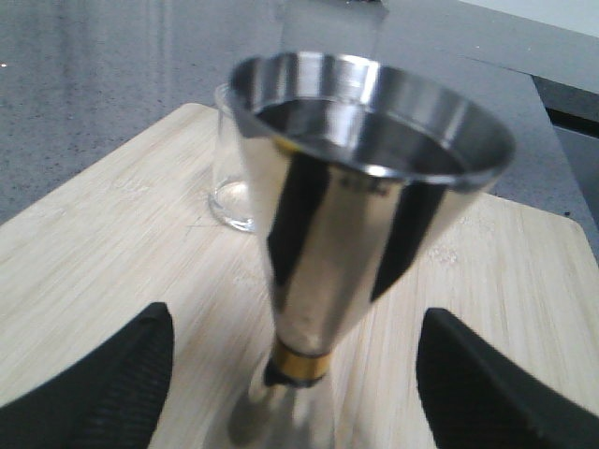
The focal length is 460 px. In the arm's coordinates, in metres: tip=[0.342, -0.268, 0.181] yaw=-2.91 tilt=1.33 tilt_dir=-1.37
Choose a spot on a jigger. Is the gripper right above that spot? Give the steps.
Jigger: pixel (351, 210)
Where the gripper would land: (284, 391)
Offset right in the image ~ -0.001 m
Offset up in the image ~ -0.020 m (measured in the arm's xy plane; from this camera angle, the point appears above the landing spot)
Image right, in the arm's axes = (cos(yaw), sin(yaw)) = (cos(-2.91), sin(-2.91)) = (-0.973, -0.230)
Image up, in the arm's axes = (-sin(yaw), cos(yaw)) = (0.230, -0.973)
Move = offset right * image right + offset up * image up = -0.001 * (-0.973, -0.230) + (-0.020) * (0.230, -0.973) = (-0.004, 0.020) m
Target = tip + move = (0.342, -0.268) + (-0.004, 0.020) = (0.338, -0.248) m
Distance to move = sqrt((-0.004)**2 + 0.020**2) = 0.02040 m
Lined up (within 0.02 m)? 0.02040 >= 0.02, so no
